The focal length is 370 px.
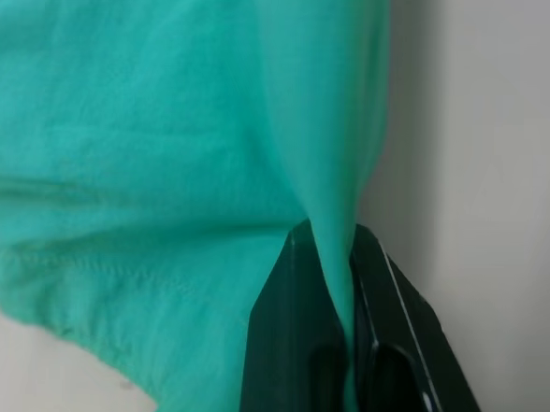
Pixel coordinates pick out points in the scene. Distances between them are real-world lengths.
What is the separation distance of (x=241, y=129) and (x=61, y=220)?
0.070 meters

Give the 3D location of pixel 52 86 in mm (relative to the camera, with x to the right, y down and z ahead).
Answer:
(-70, -38, 116)

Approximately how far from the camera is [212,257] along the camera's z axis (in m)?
0.102

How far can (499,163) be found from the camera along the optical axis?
0.091 metres

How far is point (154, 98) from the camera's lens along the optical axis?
10.0 centimetres

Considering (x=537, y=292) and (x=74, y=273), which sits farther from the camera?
(x=74, y=273)

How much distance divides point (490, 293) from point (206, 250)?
0.242ft

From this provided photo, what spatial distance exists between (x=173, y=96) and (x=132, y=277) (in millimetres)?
54

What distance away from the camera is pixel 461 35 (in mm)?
96

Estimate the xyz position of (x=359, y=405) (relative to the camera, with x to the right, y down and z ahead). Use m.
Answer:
(0.014, 0.033, 0.061)

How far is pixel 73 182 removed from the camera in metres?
0.114

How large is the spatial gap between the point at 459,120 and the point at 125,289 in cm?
10.6

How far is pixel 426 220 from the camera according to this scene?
0.315ft

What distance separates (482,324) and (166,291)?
8.4cm

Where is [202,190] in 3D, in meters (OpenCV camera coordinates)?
(-0.019, -0.004, 0.095)

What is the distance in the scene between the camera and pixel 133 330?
0.370 ft

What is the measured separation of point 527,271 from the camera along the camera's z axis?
86 mm

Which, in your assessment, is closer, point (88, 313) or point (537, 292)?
point (537, 292)

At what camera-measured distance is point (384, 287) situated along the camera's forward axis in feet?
0.211

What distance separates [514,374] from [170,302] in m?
0.089
